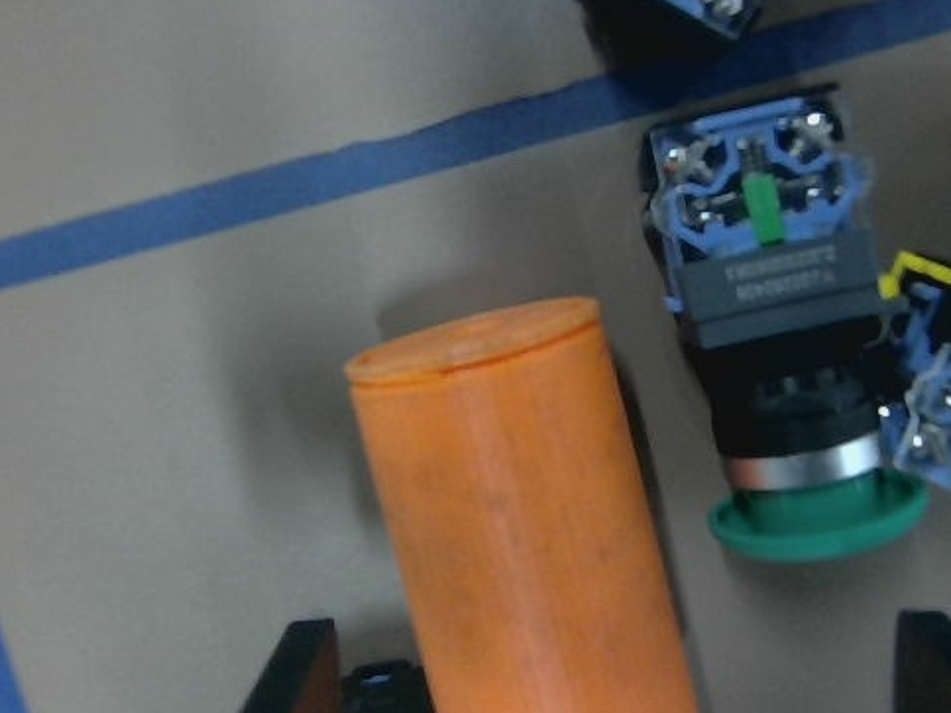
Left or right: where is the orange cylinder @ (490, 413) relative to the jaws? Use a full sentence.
With the gripper as reference, the orange cylinder @ (490, 413) sits to the left.
